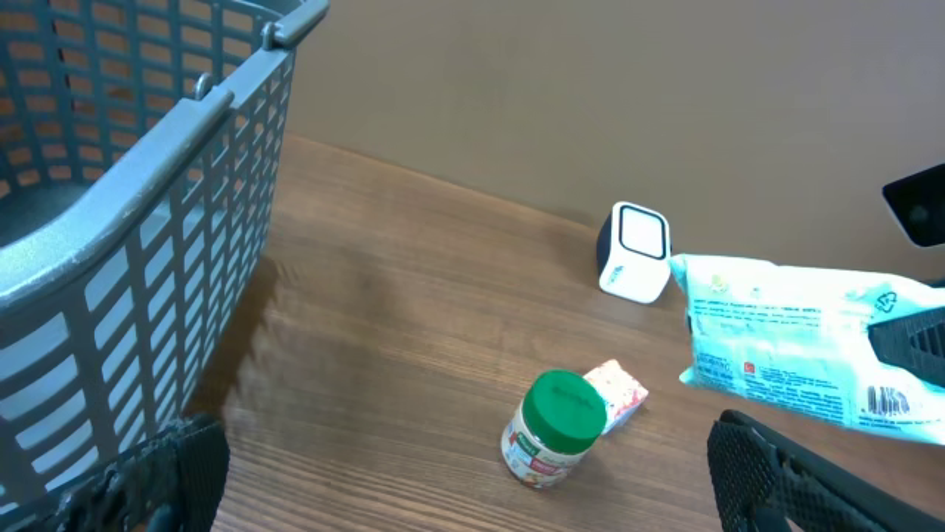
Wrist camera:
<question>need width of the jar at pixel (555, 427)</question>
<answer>6.1 centimetres</answer>
